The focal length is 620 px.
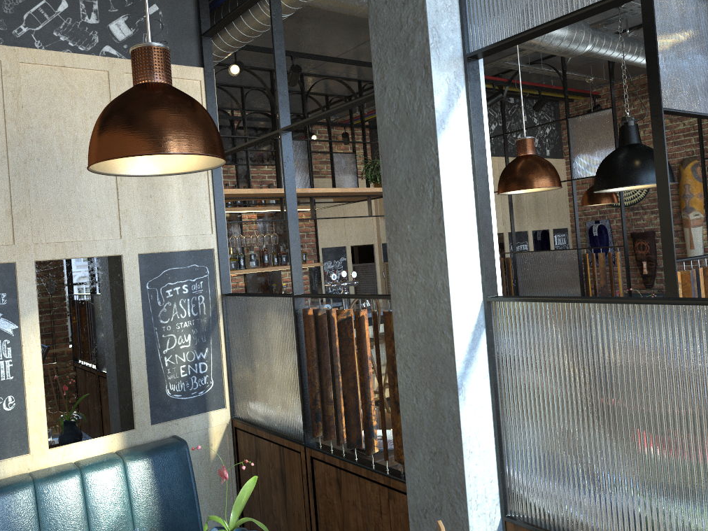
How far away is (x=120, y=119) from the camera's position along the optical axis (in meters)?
1.45

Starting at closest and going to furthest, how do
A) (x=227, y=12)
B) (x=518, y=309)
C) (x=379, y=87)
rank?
(x=518, y=309), (x=379, y=87), (x=227, y=12)

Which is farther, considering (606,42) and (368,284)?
(368,284)

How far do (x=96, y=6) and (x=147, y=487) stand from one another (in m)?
2.08

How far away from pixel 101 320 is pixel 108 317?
0.11ft

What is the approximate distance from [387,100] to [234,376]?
1.66 metres

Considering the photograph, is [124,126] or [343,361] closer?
[124,126]

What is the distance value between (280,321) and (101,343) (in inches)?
30.8

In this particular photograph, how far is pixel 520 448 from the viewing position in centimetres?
169

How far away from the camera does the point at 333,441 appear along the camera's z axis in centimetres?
283

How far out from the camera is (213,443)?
289 centimetres

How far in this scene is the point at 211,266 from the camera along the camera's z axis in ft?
9.55

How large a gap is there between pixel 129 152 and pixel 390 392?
3.79 ft

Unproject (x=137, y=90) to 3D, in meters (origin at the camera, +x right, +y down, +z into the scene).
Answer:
(-0.55, -0.44, 1.51)

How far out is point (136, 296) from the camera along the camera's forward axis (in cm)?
266

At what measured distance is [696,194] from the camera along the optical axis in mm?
6912

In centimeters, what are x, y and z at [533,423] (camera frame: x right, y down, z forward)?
(46, 41, 165)

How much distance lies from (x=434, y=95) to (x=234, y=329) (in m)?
1.64

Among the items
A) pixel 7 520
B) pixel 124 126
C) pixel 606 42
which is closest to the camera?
pixel 124 126

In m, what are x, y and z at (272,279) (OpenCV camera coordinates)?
(-0.97, 0.17, 7.25)

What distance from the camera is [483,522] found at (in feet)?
5.55

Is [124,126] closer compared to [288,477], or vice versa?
[124,126]

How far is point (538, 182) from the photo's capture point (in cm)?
363
